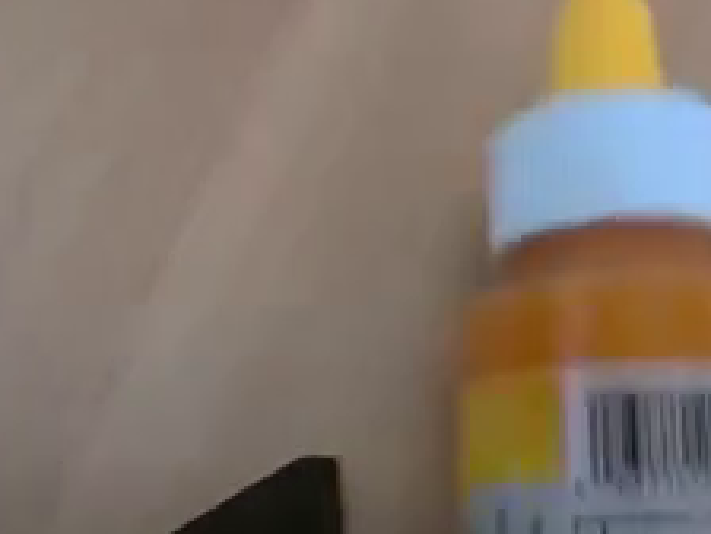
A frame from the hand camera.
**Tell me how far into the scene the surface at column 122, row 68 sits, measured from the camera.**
4.7 inches

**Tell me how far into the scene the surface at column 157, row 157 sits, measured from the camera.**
4.7 inches

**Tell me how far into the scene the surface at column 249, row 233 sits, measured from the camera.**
4.7 inches

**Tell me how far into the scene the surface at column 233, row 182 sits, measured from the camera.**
4.7 inches

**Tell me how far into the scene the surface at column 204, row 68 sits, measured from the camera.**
4.8 inches

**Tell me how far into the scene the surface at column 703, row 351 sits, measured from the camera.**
3.6 inches

